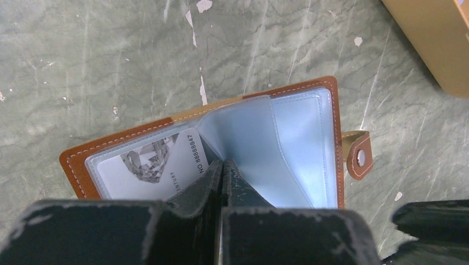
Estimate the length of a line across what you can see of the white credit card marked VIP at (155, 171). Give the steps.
Actual span: about 5.3 cm
Endpoints: (107, 189), (204, 154)
Apparent span = sqrt((204 - 107)^2 + (189 - 154)^2) = 103 px
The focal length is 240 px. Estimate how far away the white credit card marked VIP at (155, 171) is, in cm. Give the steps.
Distance = focal length * actual span / apparent span = 240 * 5.3 / 103 = 12.3 cm
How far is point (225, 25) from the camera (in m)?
0.134
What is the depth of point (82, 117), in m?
0.121
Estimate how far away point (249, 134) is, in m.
0.137
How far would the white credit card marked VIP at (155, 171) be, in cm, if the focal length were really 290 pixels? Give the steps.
Distance = focal length * actual span / apparent span = 290 * 5.3 / 103 = 14.9 cm
